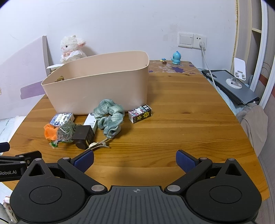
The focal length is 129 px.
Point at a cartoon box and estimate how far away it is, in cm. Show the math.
Location: (140, 113)
Endpoints: (129, 118), (151, 109)
Size in the image = √((151 − 129)² + (118 − 109)²) = 24 px
Real size ≈ 5.8 cm
Depth = focal length × real size ÷ size in the image = 129 × 5.8 ÷ 24 = 31.2 cm
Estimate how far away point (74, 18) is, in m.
0.476
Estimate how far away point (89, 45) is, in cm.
60.2
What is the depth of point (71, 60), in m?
0.532
